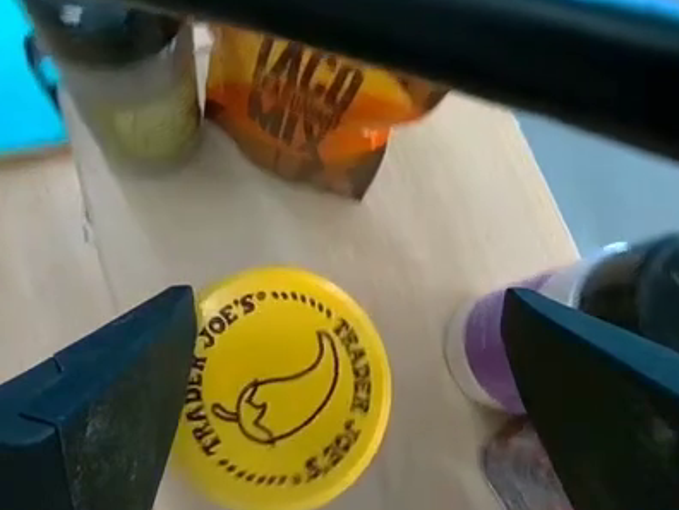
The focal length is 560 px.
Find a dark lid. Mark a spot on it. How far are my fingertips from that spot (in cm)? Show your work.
Where the fingertips would meet: at (350, 309), depth: about 10.9 cm
Dark lid: at (91, 30), depth: about 13.2 cm
Forward = object depth - fingertip depth = 13.2 - 10.9 = 2.3 cm
Right of the fingertips: about -6.0 cm
Down from the fingertips: about -6.3 cm
Total distance = sqrt(forward^2 + right^2 + down^2) = sqrt(2.3^2 + (-6.0)^2 + (-6.3)^2) = 9.0 cm
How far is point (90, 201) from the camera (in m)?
0.222
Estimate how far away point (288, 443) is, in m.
0.109
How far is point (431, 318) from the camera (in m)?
0.225
